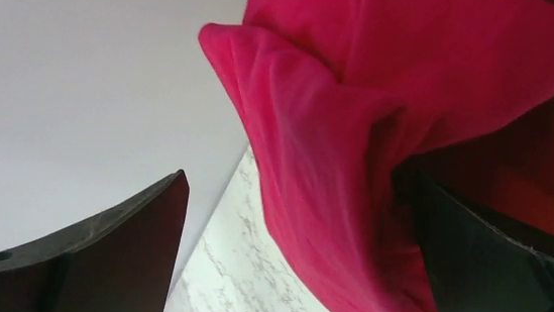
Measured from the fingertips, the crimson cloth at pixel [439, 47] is 2.8 inches away.
